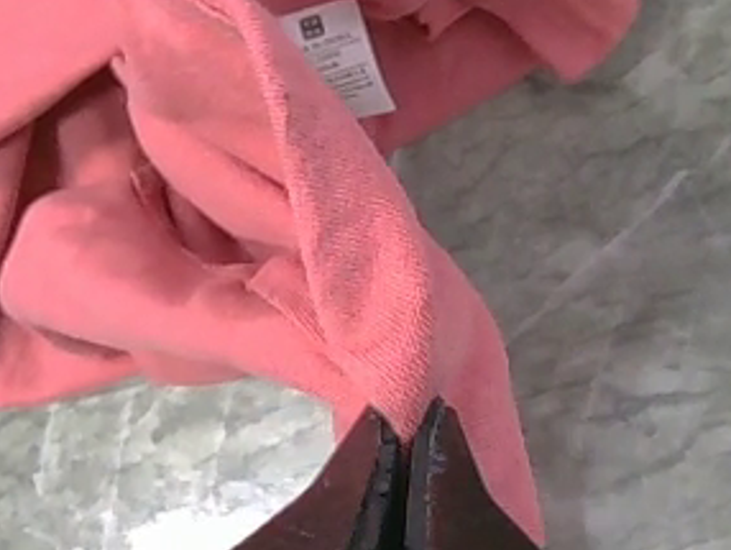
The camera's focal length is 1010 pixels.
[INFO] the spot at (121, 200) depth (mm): 265
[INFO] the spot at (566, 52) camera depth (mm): 274
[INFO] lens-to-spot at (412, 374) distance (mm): 140
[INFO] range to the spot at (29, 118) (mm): 297
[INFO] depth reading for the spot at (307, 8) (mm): 274
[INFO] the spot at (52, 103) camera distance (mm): 294
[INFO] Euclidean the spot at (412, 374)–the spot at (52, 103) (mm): 191
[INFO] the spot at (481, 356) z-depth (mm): 162
